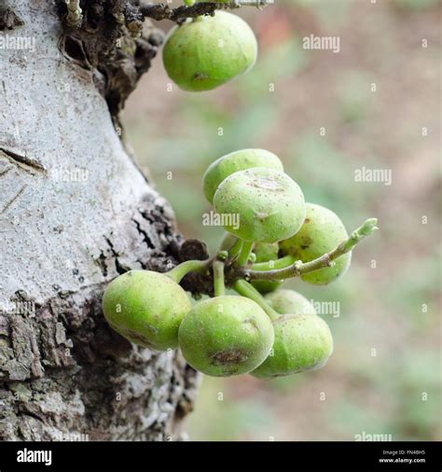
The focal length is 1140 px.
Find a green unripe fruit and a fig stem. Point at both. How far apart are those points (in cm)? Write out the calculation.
Green unripe fruit: pixel (209, 51), depth ≈ 45.7 cm
Fig stem: pixel (314, 263), depth ≈ 40.0 cm
Offset across the image ≈ 9.2 cm
Depth offset = 45.7 − 40.0 = 5.7 cm
Distance = √(offset across the image² + depth offset²) = √(9.2² + 5.7²) = 10.8 cm
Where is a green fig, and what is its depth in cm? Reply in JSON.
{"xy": [226, 336], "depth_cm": 39.8}
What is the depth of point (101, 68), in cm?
46.2
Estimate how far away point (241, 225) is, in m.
0.401
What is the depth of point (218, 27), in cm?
45.9
